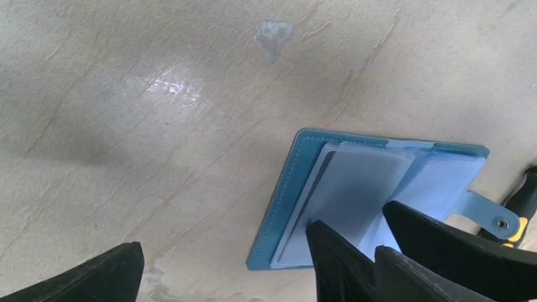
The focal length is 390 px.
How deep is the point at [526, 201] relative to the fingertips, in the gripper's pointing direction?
122 mm
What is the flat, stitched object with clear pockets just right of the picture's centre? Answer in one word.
Wallet
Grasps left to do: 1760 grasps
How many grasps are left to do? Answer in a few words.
1760 grasps
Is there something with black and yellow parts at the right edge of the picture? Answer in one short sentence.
Yes, a black and yellow item is partly visible at the right edge.
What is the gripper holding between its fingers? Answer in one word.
Nothing
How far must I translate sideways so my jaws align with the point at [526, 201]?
214 mm to the right
